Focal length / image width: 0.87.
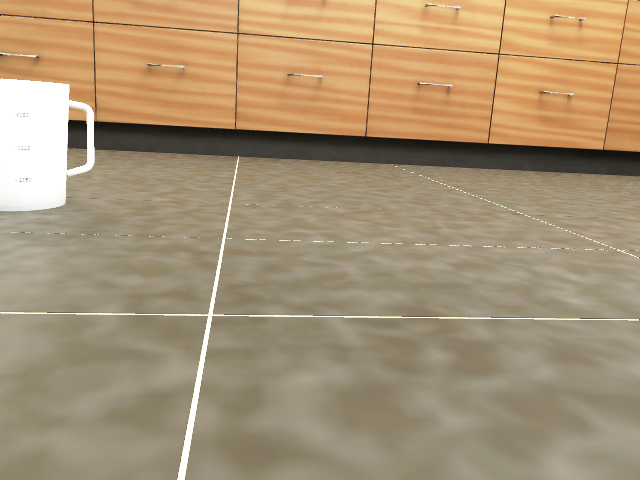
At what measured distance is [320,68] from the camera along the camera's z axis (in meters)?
2.072

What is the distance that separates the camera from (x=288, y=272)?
636 millimetres

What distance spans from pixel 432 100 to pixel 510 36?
1.248 ft

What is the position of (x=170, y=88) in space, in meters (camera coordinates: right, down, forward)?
(-0.541, -0.548, 2.022)

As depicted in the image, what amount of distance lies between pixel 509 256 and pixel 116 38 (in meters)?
1.700

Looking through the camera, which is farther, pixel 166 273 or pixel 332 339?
pixel 166 273

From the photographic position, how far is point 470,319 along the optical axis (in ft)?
1.703

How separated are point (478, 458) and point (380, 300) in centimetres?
26.1

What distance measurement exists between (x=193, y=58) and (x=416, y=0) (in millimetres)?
845

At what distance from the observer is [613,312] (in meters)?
0.564

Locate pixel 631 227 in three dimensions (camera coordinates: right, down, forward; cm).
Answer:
(60.3, -2.4, 108.1)

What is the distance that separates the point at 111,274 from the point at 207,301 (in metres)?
0.133

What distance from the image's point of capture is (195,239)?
76.6cm

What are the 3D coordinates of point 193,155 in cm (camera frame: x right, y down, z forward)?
(-47.3, -31.6, 209.2)

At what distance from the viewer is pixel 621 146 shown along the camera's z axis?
7.521 ft

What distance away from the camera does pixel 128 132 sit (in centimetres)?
209.5

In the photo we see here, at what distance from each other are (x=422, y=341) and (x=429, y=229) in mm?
498

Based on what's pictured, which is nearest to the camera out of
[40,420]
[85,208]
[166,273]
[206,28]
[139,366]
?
[40,420]

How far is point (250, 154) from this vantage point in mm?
2170

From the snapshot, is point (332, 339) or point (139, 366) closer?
point (139, 366)

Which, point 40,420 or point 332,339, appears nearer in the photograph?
point 40,420

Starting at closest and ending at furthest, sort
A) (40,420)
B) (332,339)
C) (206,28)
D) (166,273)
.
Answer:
(40,420)
(332,339)
(166,273)
(206,28)

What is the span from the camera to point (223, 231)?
82.7cm
